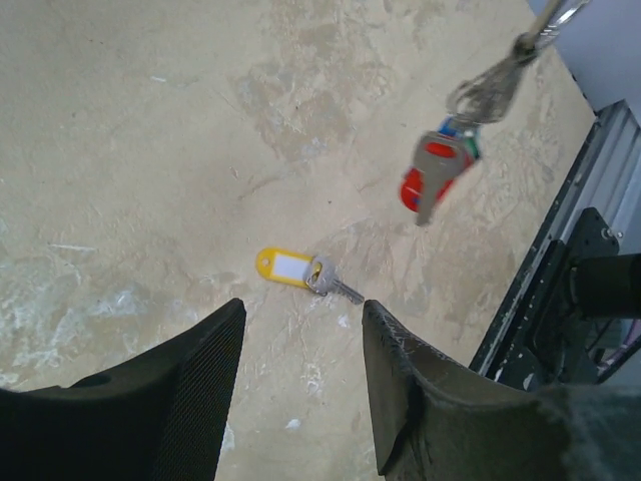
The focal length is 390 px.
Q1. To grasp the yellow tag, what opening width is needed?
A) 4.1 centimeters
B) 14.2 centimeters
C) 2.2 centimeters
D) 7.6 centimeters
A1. C)

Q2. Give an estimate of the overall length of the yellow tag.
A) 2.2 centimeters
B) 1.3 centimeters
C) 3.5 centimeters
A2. C)

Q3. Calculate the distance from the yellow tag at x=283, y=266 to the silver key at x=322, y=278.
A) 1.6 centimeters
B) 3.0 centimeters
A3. B)

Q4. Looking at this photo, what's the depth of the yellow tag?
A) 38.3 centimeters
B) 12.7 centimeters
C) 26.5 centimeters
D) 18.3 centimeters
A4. C)

